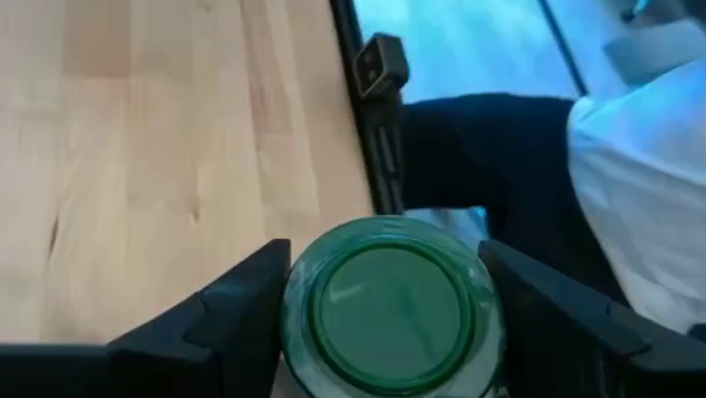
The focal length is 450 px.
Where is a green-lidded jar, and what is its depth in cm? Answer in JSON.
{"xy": [392, 323], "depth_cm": 8.1}
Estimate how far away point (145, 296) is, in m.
0.29
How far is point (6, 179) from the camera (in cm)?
28.6
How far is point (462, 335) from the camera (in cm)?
7.9
